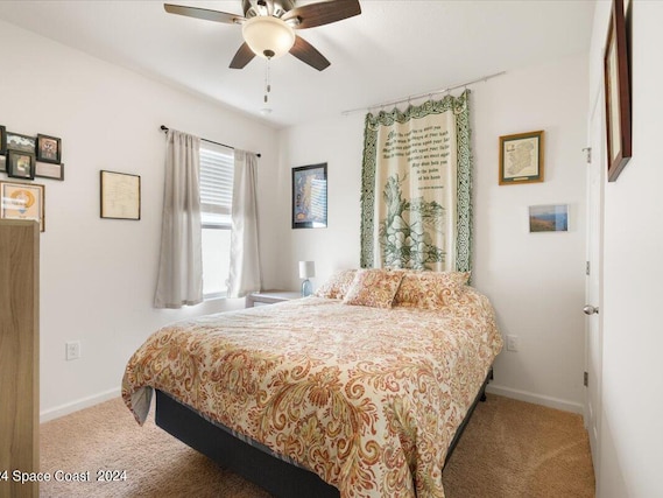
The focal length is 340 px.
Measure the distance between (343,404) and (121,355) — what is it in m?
2.41

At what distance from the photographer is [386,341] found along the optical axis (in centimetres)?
165

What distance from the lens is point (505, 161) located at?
8.89ft

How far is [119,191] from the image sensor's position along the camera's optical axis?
275 centimetres

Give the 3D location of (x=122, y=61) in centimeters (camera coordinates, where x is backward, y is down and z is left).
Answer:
(-266, -146, 162)

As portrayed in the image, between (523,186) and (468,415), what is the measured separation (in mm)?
1769

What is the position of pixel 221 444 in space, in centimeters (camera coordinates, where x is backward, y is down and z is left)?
(-164, 95, 53)

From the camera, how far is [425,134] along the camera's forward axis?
10.0 ft

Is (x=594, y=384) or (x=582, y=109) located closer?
(x=594, y=384)

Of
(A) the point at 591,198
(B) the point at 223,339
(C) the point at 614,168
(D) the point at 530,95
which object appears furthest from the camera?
(D) the point at 530,95

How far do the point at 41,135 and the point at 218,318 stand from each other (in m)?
1.78

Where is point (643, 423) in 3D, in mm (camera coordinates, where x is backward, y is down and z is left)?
(-764, 404, -723)

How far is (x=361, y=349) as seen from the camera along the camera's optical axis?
1507 millimetres

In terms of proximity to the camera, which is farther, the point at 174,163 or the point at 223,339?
the point at 174,163

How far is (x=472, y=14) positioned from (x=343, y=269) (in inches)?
89.0

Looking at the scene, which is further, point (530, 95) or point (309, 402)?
point (530, 95)

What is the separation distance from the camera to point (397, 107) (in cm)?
325

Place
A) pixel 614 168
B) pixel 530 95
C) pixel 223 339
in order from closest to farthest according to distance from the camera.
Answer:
pixel 614 168
pixel 223 339
pixel 530 95

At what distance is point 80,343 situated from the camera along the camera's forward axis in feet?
8.34

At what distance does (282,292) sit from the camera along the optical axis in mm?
3947

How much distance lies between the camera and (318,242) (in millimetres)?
3793

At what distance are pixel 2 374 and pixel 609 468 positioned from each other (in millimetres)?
1993

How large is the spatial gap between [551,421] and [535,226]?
1.39 metres
